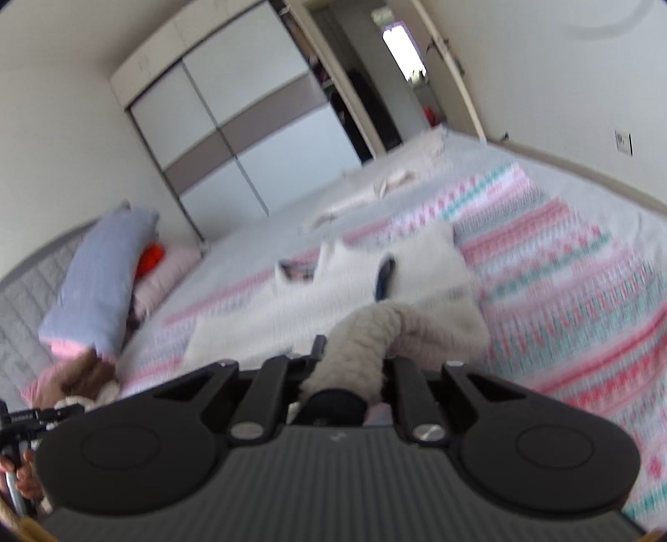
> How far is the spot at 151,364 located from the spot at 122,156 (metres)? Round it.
Approx. 2.08 m.
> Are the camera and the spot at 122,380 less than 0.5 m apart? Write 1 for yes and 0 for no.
0
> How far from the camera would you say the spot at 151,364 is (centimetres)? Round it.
Approx. 71 cm.
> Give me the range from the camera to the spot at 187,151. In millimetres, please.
Approx. 2207 mm.
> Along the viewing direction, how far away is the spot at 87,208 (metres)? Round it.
Approx. 1.52 m.
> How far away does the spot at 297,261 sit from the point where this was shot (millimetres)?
Approx. 806 mm.
